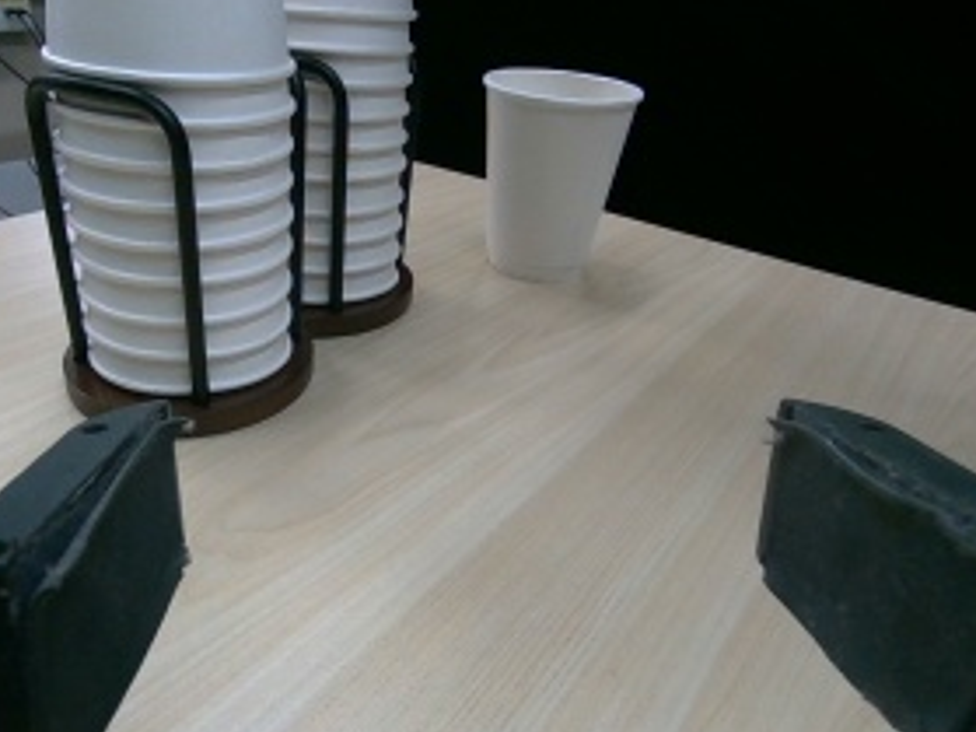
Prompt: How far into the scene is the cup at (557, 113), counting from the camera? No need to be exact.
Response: 40 centimetres

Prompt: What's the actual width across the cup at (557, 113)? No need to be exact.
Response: 7 centimetres

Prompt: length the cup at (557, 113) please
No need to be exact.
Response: 13 centimetres

